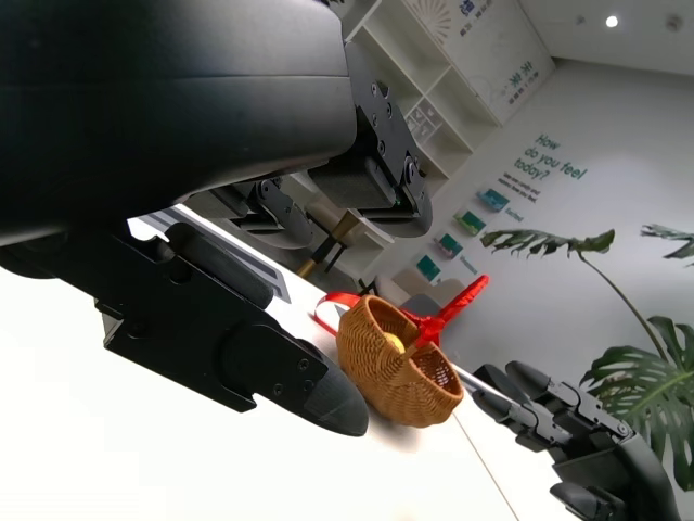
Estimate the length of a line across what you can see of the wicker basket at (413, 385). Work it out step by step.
Physical size ≈ 17.3 cm
Edge pixels: (343, 316), (447, 417)
Size in pixels = √((447 - 343)² + (417 - 316)²) = 145 px
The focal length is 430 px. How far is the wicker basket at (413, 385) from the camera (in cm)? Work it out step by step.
Distance from the camera = focal length · physical size / size in pixels = 430 · 17.3 / 145 = 51.3 cm
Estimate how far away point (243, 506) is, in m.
0.290
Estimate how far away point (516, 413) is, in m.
0.366
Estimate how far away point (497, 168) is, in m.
3.660
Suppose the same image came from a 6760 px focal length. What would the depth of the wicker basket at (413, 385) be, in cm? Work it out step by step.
Distance from the camera = focal length · physical size / size in pixels = 6760 · 17.3 / 145 = 806.5 cm
